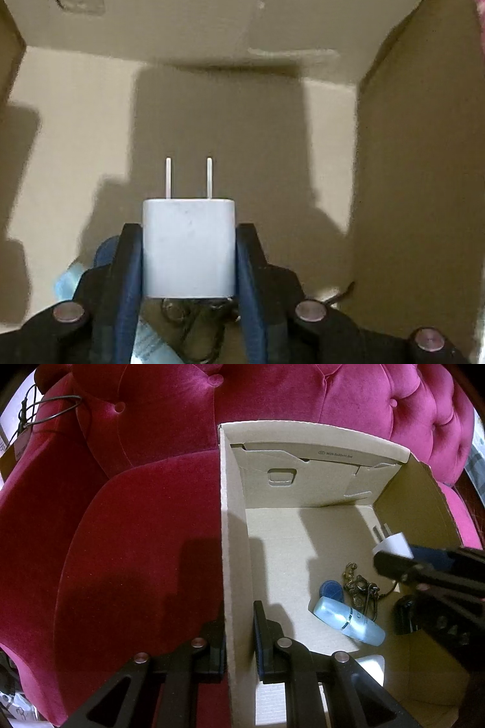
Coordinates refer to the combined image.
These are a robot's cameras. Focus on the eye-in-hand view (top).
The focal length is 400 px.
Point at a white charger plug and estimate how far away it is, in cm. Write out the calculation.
Location: (190, 254)
Endpoints: (143, 228), (234, 227)
Apparent span = √((234 − 143)² + (228 − 227)²) = 91 px
Real span ≈ 2.7 cm
Distance from the camera = focal length × real span / apparent span = 400 × 2.7 / 91 = 11.9 cm
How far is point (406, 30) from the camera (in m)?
0.15
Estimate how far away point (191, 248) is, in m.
0.11
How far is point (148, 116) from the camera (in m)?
0.22
